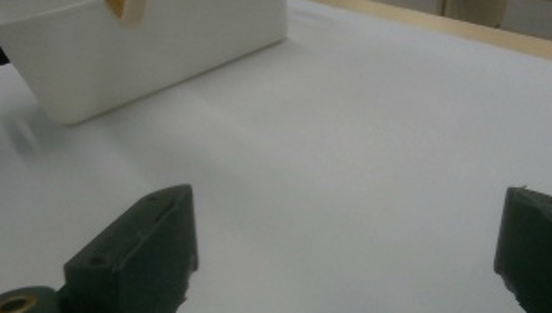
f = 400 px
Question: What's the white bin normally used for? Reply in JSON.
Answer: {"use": "holding or storing things"}

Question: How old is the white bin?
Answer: Can't tell from the photo.

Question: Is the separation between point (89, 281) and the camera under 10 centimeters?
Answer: Yep

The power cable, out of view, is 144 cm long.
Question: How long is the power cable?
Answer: 144 cm

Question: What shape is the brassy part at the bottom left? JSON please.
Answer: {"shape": "ring"}

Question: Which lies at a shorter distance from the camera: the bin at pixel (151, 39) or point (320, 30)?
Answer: the bin at pixel (151, 39)

